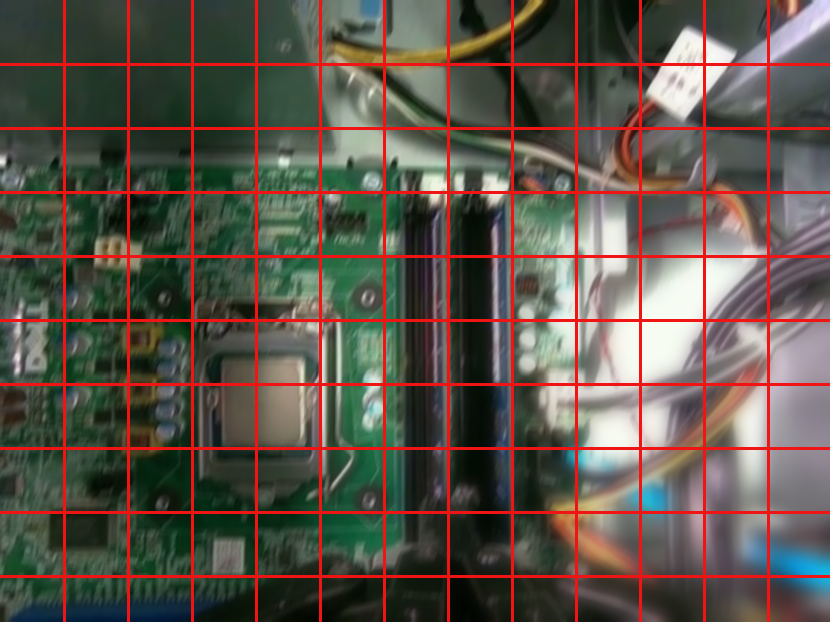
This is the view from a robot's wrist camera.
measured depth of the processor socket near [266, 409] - 18.5 centimeters.
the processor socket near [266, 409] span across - 3.0 centimeters.
